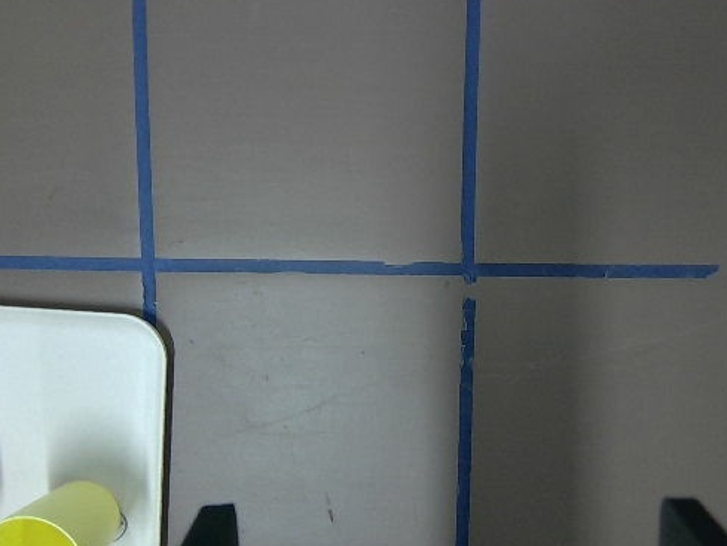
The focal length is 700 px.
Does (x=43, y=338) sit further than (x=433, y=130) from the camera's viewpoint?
Yes

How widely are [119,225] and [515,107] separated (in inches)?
11.80

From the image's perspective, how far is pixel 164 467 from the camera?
0.550 meters

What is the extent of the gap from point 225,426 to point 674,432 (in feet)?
1.133

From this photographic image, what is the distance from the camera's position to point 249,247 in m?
0.518

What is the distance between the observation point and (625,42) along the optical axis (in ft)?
1.566

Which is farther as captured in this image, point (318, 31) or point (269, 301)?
point (269, 301)

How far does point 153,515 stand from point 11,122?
313 millimetres

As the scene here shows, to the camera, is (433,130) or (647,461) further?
(647,461)

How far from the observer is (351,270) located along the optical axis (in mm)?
517

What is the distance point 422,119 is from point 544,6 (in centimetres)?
11.4

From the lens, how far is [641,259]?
503mm

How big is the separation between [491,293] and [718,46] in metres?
0.236

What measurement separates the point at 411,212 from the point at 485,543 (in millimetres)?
269

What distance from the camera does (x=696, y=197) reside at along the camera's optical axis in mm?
493

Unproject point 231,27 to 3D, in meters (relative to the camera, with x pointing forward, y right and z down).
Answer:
(0.491, -0.092, -0.172)

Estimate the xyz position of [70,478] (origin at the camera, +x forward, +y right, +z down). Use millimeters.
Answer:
(555, -228, 160)

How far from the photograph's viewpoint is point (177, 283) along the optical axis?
0.526m

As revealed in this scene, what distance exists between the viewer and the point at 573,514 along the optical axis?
1.771 feet

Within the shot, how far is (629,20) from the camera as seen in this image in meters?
0.475

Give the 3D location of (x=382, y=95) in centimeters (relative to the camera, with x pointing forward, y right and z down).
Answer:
(49.4, 1.4, -12.6)
